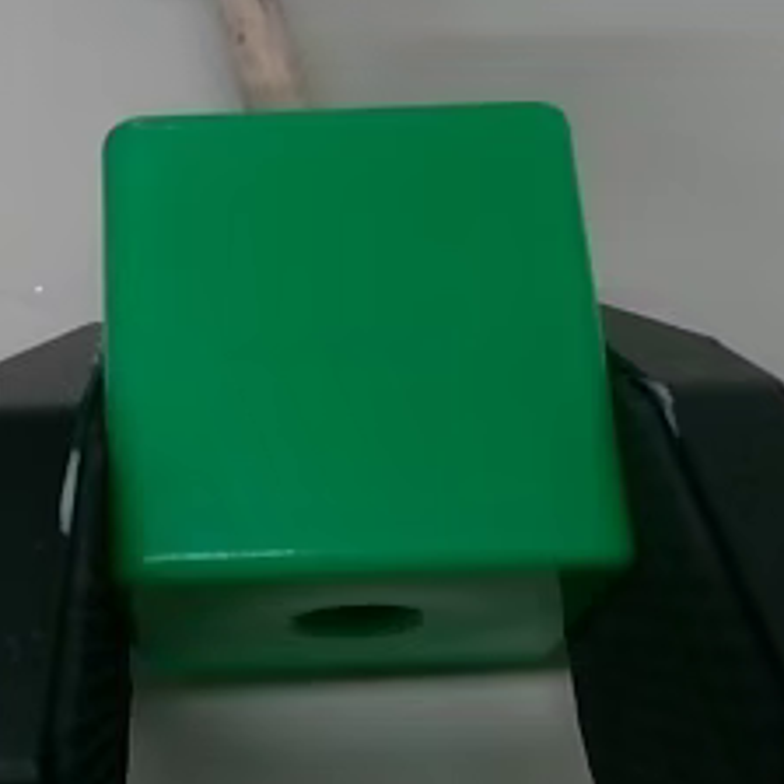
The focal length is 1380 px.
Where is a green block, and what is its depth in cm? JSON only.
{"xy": [358, 407], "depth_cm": 7.5}
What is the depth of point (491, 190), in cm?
8.1
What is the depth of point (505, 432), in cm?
7.4
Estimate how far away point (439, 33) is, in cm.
11.3
